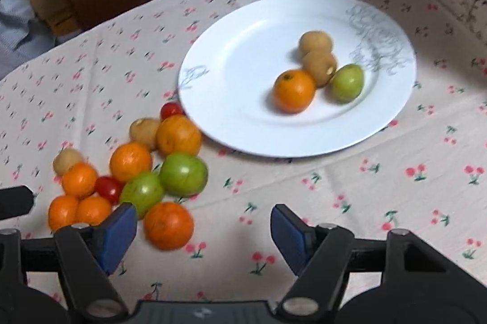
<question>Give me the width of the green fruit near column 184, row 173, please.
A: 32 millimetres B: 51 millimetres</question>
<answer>A</answer>
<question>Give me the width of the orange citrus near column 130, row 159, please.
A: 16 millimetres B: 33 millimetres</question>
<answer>B</answer>
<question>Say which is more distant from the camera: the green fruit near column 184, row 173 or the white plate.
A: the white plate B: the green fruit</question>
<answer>A</answer>
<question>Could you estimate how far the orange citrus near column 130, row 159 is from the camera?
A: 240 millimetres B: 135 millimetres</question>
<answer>A</answer>
